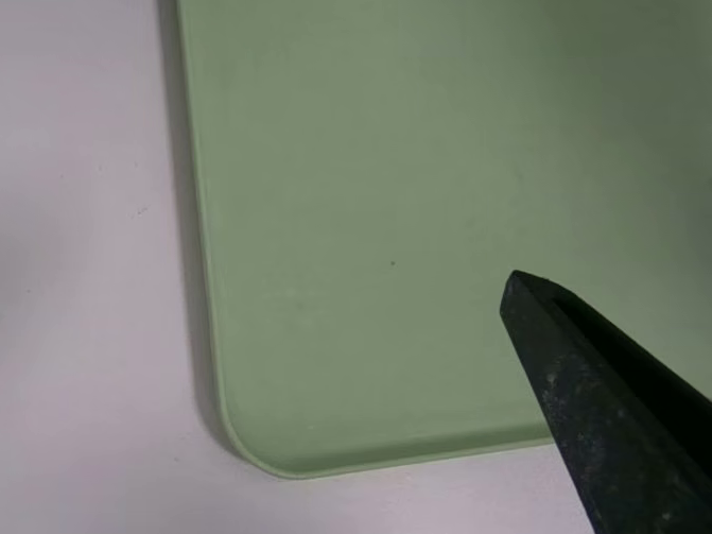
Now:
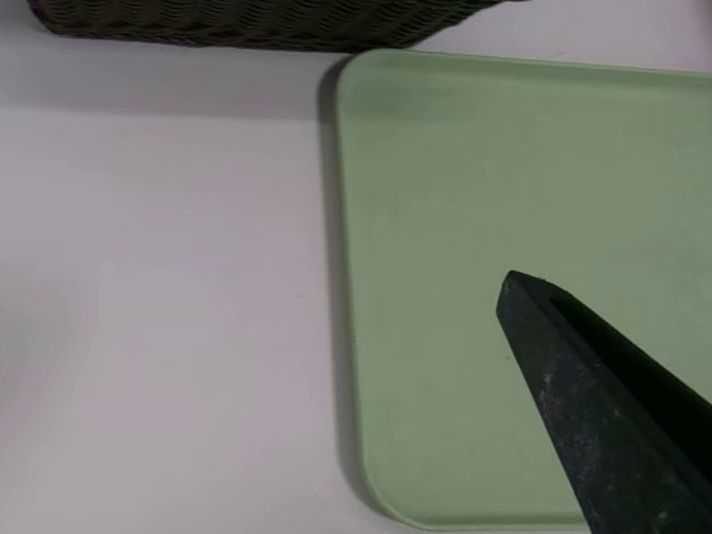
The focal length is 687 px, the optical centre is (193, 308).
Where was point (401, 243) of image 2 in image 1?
[260, 133]
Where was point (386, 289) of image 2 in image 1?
[243, 193]
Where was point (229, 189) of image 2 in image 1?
[39, 76]
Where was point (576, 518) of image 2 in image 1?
[458, 441]
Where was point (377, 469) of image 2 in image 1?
[236, 413]
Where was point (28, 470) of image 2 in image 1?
out of view
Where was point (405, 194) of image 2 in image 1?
[264, 68]
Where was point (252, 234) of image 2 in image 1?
[71, 134]
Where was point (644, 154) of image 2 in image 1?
out of view
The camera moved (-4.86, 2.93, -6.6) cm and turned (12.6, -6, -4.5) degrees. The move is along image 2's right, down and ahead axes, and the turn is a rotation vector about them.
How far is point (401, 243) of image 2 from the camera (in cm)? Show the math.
In image 1: (260, 133)
Lens distortion: small
With the camera's turn undone = (260, 133) rotated by (-12.6, 6, 4.5) degrees = (338, 295)
Parallax in x = 338 − 401 = -63 px
Pixels from centre = 338 − 193 = 145 px
Depth = (focal length × move right − pixels from centre × move ahead) / parallax = (687 × (-4.86) − 145 × (-6.6)) / (-63) = (-3338.82 − (-957)) / (-63) = -2381.82 / (-63) = 37.8 cm
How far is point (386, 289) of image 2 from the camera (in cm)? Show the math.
In image 1: (243, 193)
Lens distortion: small
With the camera's turn undone = (243, 193) rotated by (-12.6, 6, 4.5) degrees = (318, 352)
Parallax in x = 318 − 386 = -68 px
Pixels from centre = 318 − 193 = 125 px
Depth = (focal length × move right − pixels from centre × move ahead) / parallax = (687 × (-4.86) − 125 × (-6.6)) / (-68) = (-3338.82 − (-825)) / (-68) = -2513.82 / (-68) = 37.0 cm
